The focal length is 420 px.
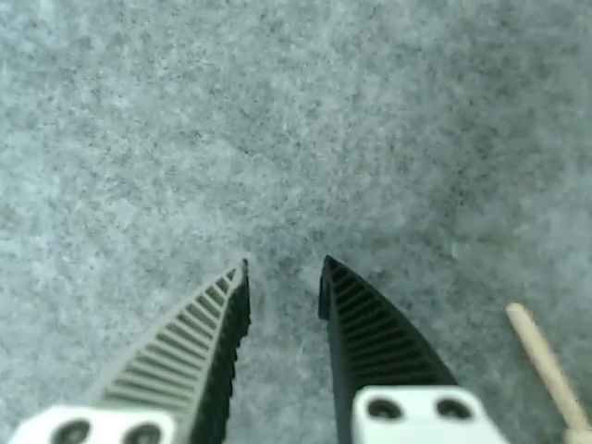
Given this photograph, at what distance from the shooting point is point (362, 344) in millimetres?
95

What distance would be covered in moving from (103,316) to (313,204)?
0.08 meters

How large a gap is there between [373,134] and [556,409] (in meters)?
0.12

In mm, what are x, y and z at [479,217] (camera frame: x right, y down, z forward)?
(61, -2, 139)

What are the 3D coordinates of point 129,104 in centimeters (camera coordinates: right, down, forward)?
(-5.3, -3.8, 13.5)

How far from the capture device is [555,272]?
14.1 cm

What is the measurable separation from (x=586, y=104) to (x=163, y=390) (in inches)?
5.98

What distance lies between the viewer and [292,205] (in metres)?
0.14

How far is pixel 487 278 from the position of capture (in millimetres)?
141

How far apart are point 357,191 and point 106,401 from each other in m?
0.09

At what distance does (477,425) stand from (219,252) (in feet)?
0.30

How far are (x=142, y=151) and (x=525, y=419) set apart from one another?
0.16 meters

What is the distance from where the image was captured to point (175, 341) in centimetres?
9.4

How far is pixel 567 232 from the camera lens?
0.14 metres

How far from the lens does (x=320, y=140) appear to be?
0.14 metres

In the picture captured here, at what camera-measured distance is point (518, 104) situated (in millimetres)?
137

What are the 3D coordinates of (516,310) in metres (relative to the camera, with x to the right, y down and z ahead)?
(0.075, 0.030, 0.142)

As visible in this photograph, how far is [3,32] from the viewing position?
0.437ft
